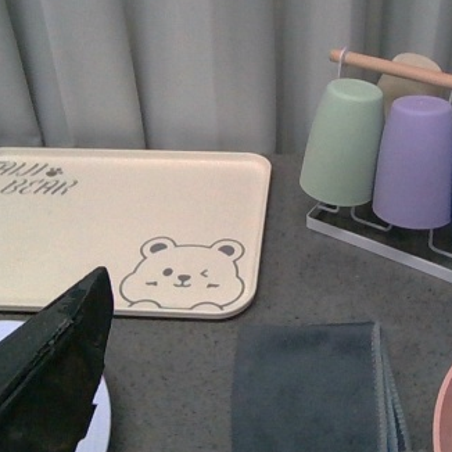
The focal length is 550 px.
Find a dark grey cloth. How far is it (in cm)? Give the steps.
Pixel: (315, 404)
Opposite edges: (231, 404), (398, 402)
Size in the image = √((398 − 231)² + (404 − 402)²) = 167 px
Real size ≈ 12.3 cm
Depth = focal length × real size / size in the image = 550 × 12.3 / 167 = 40.5 cm
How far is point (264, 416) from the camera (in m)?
0.397
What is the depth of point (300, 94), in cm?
71.9
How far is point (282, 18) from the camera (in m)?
0.677
